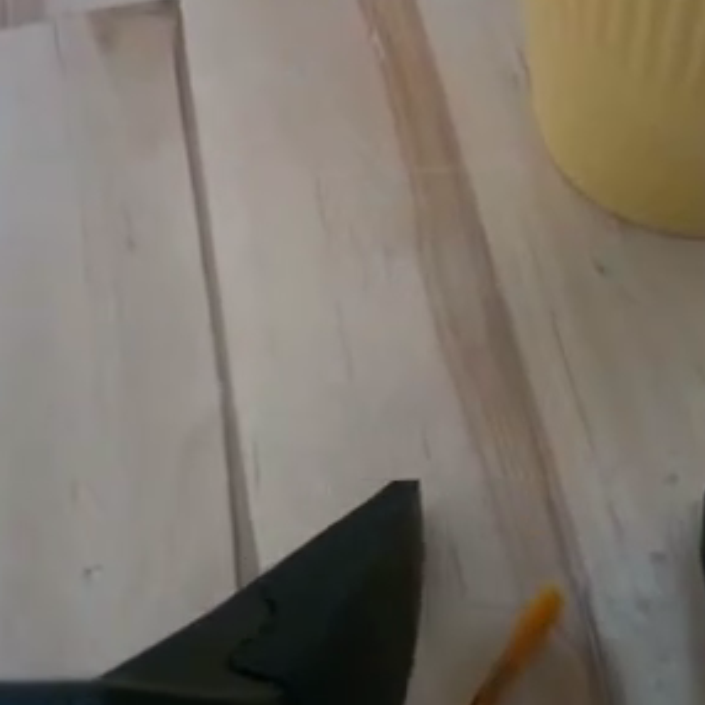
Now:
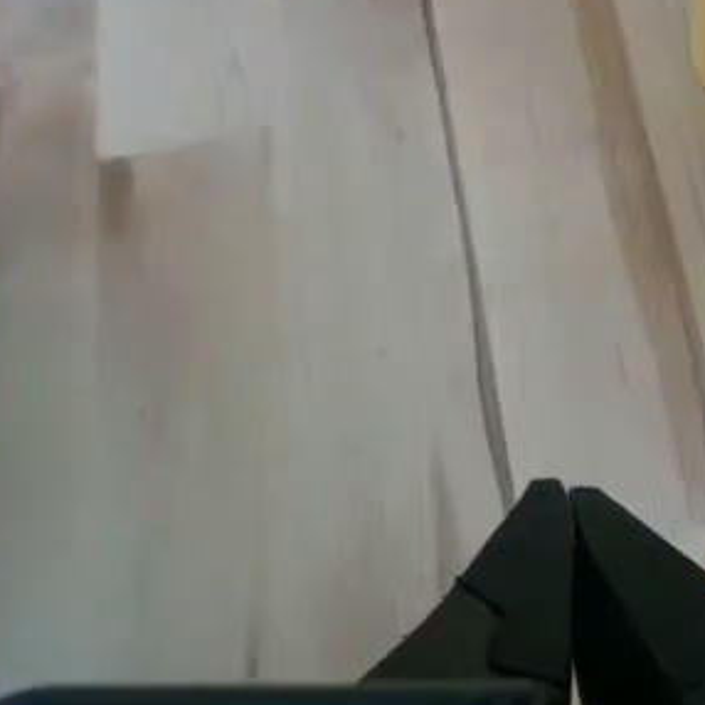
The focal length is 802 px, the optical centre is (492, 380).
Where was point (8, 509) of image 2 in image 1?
out of view
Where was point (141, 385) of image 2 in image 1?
out of view
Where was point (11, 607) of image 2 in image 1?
out of view
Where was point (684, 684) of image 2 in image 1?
on the gripper
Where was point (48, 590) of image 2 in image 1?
out of view
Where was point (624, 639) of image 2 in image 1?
on the gripper
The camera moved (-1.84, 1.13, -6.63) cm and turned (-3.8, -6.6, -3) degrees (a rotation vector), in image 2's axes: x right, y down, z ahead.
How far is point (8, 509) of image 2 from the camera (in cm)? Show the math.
Same point in image 1: out of view, so can't triangulate
Depth ≈ 17.0 cm
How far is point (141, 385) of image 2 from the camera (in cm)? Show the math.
Same point in image 1: out of view, so can't triangulate
Depth ≈ 17.6 cm
